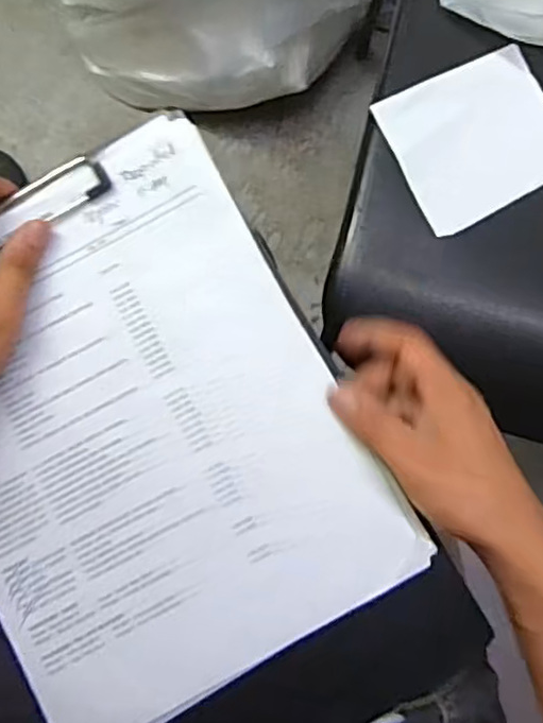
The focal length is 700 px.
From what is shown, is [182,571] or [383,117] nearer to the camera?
[182,571]

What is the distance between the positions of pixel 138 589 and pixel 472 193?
370mm

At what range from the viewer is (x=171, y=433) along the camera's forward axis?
0.389m

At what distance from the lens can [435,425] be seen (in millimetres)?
366

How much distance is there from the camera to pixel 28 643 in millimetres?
389

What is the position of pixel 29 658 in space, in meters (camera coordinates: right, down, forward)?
(-0.130, 0.159, 0.388)

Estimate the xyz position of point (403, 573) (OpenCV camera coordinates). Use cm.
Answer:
(7.1, 11.3, 38.0)

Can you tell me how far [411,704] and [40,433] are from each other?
9.98 inches

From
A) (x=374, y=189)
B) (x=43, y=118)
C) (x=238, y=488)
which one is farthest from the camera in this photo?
(x=43, y=118)

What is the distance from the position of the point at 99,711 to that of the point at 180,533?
101 mm

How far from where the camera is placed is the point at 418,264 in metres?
0.527

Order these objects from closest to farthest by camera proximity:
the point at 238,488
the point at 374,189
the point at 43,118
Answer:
the point at 238,488 < the point at 374,189 < the point at 43,118

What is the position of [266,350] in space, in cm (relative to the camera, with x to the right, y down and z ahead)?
(-0.3, -0.6, 39.0)

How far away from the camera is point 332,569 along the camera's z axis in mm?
383

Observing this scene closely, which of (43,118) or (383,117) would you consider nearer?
(383,117)

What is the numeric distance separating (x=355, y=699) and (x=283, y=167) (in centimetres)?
74.8

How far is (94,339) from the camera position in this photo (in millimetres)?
392

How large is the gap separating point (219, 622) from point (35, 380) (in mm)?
167

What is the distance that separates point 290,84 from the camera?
34.47 inches

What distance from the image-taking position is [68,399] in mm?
393

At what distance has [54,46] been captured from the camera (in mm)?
958

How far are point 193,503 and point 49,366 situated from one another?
0.111 meters

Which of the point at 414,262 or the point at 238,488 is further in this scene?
the point at 414,262
